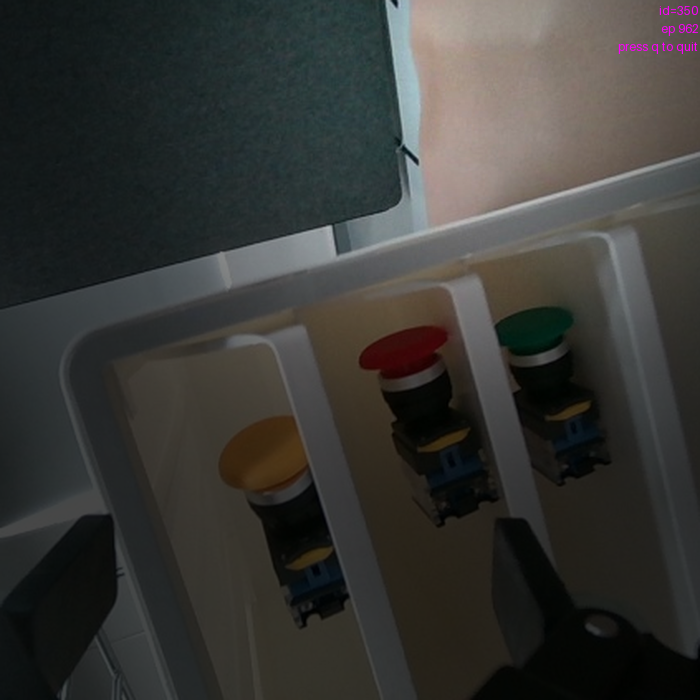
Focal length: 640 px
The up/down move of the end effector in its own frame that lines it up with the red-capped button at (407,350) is 3.7 cm up.
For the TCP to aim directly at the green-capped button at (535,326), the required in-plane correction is 9.9 cm right and 4.2 cm up.
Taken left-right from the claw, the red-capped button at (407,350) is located 3.6 cm right.
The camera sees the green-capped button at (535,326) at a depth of 29.8 cm.
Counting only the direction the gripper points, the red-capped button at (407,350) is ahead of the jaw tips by 10.3 cm.
